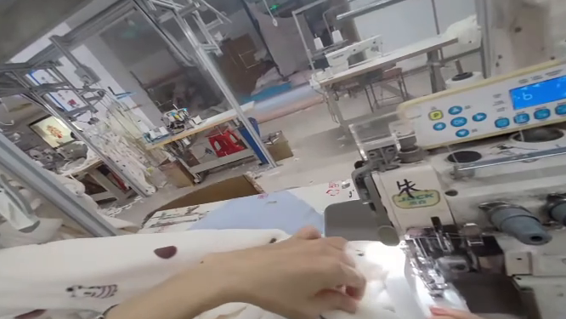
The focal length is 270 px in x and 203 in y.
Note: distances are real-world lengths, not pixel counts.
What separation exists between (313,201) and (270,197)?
0.11 metres

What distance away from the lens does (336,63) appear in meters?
2.31

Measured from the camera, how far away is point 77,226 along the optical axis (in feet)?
2.09

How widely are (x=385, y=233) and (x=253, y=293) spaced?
134 millimetres

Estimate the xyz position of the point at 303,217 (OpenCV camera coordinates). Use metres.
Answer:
(0.042, 0.178, 0.620)

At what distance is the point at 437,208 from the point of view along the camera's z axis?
0.24 meters

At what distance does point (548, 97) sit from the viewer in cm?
26.3

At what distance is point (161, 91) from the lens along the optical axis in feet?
24.26

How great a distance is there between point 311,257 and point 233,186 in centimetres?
106.1

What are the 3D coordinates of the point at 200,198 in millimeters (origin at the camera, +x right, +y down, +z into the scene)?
(-379, 241, 1172)

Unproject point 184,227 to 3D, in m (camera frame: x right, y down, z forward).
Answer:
(-0.275, 0.250, 0.699)

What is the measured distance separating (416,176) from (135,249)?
33.5cm

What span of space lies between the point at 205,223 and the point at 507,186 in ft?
2.00

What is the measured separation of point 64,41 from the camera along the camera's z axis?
2.06 meters

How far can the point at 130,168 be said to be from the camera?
111.44 inches

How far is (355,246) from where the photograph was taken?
0.29 m

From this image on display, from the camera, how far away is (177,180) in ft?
9.01
